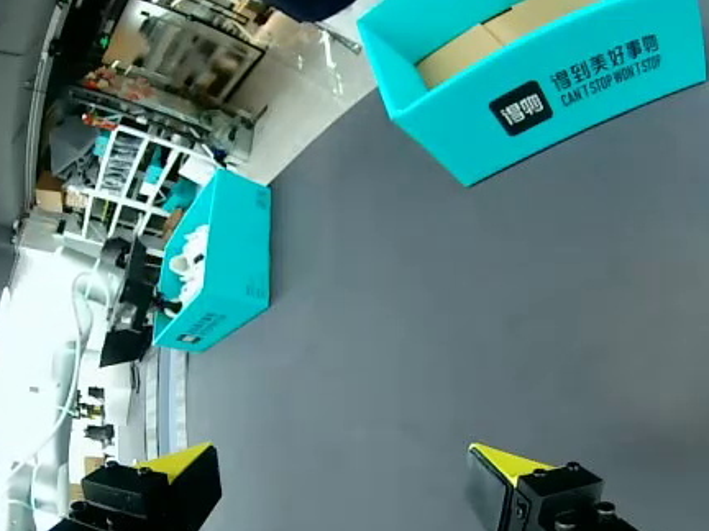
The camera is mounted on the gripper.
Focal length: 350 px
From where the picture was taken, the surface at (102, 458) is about 9.5 ft away.
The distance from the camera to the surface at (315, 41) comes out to 10.5 ft.
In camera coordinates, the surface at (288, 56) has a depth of 11.9 ft.
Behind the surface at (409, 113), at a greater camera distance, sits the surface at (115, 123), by 7.3 ft.
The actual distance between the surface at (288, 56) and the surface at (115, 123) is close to 7.1 ft.
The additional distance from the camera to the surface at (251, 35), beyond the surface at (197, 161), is 3.2 ft.
